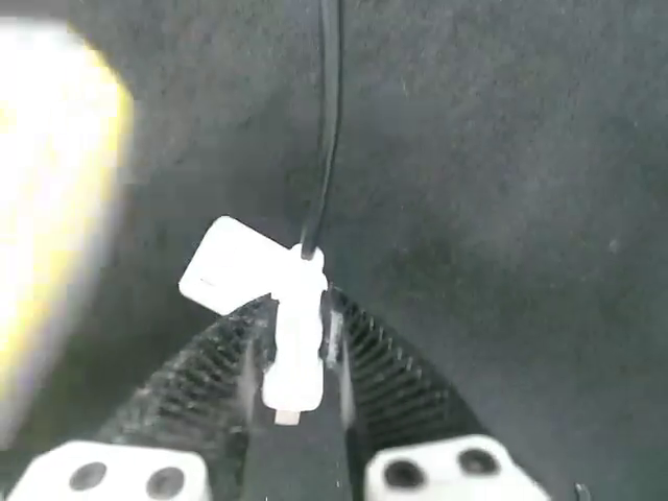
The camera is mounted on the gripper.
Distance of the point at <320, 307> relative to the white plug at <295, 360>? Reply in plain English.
The point at <320, 307> lies at a distance from the white plug at <295, 360> of about 1.6 centimeters.
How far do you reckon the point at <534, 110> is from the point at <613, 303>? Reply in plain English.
The 3D distance between the point at <534, 110> and the point at <613, 303> comes to 8.5 centimeters.
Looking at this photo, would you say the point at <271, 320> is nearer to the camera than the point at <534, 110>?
Yes
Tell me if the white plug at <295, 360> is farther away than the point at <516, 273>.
No
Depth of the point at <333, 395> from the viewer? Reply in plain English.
Relative to the camera, the point at <333, 395> sits at a depth of 20.3 centimeters.
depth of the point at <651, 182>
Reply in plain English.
Measured from the camera, the point at <651, 182> is 18.4 centimeters away.
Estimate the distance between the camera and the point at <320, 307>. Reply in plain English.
The camera is separated from the point at <320, 307> by 12.8 centimeters.
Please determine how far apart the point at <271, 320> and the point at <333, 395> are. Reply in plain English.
A straight line from the point at <271, 320> to the point at <333, 395> would be 9.8 centimeters long.
